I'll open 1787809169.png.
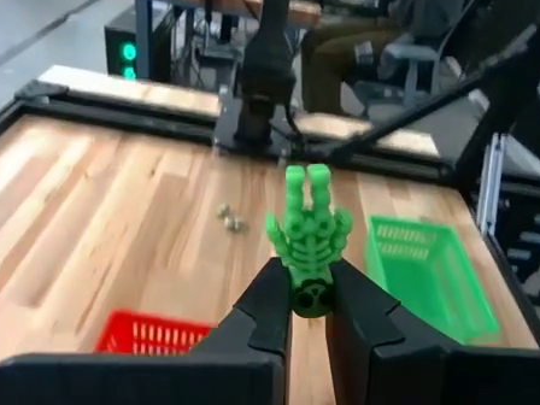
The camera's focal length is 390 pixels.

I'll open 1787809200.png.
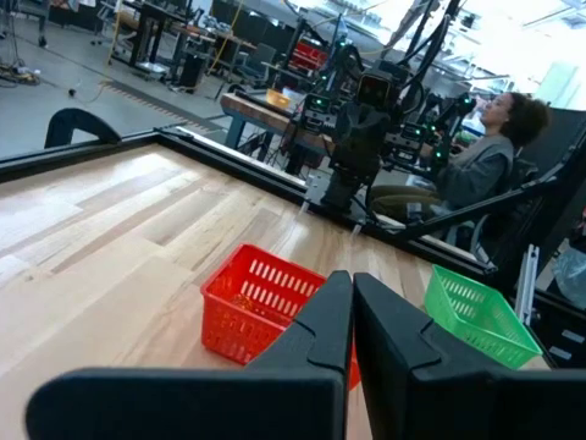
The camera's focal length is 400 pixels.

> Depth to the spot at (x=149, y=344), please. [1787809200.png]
32.3 cm
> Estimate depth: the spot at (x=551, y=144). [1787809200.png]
356.7 cm
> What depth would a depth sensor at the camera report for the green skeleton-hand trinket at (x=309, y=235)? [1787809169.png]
9.4 cm
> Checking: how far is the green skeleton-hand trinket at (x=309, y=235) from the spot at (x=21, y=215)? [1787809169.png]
47.4 cm
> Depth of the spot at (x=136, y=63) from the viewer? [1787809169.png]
172.9 cm
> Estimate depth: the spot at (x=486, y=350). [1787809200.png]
44.9 cm
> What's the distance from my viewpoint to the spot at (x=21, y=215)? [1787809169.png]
45.7 cm
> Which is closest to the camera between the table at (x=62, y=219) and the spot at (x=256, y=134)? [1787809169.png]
The table at (x=62, y=219)
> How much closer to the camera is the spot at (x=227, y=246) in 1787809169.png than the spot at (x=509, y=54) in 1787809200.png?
372.1 cm
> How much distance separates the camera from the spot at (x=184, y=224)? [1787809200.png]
52.9 cm
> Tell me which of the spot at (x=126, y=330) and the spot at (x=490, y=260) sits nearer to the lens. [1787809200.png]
The spot at (x=126, y=330)
